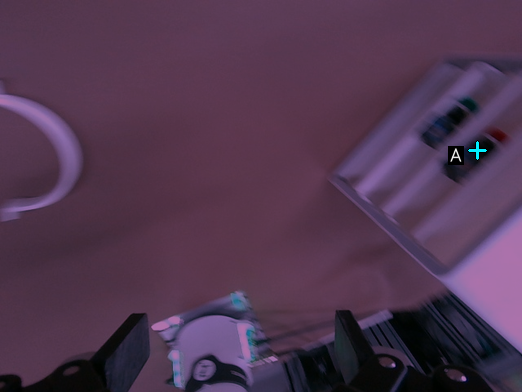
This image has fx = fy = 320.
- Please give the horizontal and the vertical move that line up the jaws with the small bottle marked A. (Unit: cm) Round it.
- 29 cm to the right, then 10 cm up
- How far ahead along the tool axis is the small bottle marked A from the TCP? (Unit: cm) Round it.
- 26 cm
